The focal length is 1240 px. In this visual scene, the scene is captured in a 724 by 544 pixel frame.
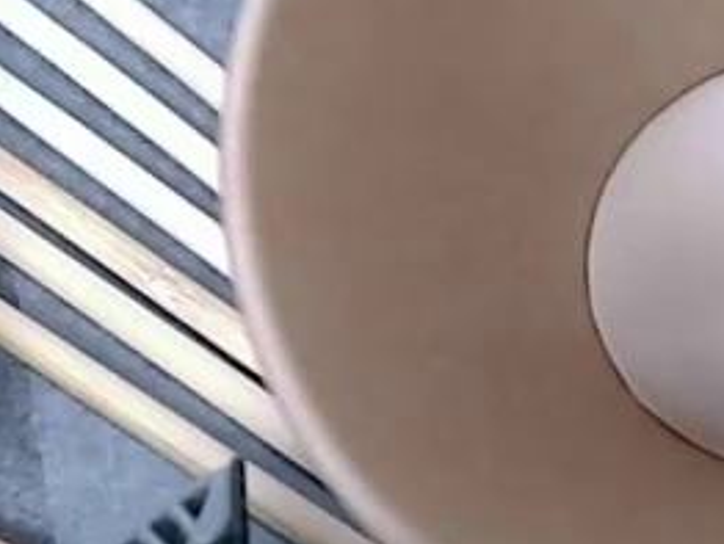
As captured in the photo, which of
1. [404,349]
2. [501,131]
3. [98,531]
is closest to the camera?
[404,349]

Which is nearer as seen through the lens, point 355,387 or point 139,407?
point 355,387

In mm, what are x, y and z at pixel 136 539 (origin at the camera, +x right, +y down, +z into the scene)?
(-21, 25, 115)

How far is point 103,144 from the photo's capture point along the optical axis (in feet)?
0.619

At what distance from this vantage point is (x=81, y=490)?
171mm

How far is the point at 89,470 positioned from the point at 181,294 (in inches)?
1.09

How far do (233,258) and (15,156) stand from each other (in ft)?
0.356

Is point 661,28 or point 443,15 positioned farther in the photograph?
point 661,28

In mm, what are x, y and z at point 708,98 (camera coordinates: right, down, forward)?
(47, -23, 169)

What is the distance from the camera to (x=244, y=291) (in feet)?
0.312

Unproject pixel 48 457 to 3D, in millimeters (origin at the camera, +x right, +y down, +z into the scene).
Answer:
(-44, 26, 173)

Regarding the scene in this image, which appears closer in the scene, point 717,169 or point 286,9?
point 286,9

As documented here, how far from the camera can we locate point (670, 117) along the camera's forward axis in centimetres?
17.0

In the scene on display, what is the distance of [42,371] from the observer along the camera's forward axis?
0.577 ft

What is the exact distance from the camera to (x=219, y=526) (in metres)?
0.119

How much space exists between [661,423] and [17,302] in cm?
9.3

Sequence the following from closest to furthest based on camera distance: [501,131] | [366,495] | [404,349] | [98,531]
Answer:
[366,495] → [404,349] → [501,131] → [98,531]

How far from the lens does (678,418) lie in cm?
16.0

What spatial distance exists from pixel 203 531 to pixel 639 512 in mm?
40

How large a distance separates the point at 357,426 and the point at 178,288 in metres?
0.086

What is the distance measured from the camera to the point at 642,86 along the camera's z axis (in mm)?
159

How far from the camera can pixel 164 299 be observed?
0.178 metres
